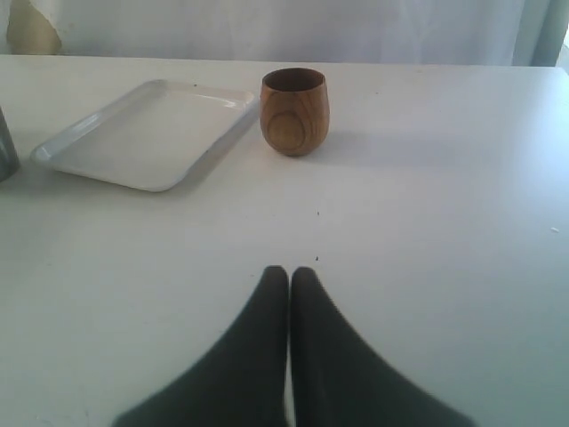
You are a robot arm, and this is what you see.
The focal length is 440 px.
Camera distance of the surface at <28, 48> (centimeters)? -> 83.8 cm.
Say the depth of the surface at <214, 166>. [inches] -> 18.7 in.
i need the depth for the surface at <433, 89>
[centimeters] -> 61.6 cm.
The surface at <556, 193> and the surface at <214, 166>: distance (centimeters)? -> 33.5 cm.
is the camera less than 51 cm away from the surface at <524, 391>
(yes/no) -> Yes.
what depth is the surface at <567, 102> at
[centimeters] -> 56.3 cm.
